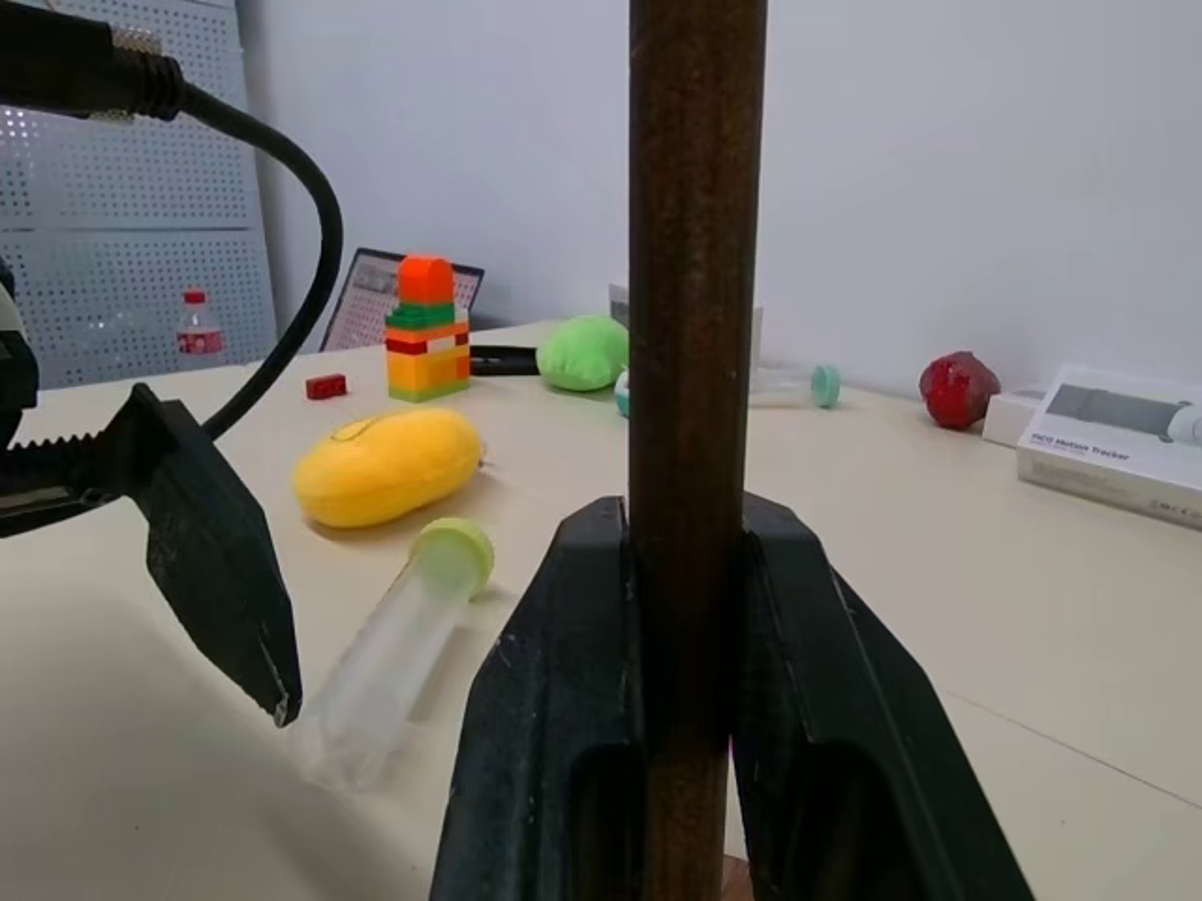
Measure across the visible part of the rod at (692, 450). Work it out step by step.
Physical span ≈ 1.2 cm
Endpoints: (630, 450), (744, 450)
Span in the image = 744 − 630 = 114 px
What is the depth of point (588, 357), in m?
0.69
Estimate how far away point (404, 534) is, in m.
0.39
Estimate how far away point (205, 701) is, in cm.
25.3
